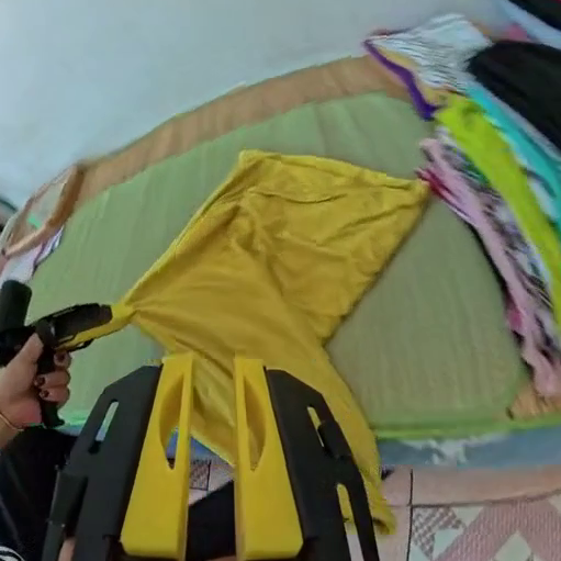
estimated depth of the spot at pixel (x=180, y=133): 0.998 m.
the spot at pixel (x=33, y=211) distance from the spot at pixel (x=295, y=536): 1.590 m.
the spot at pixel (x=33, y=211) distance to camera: 1.122 m.
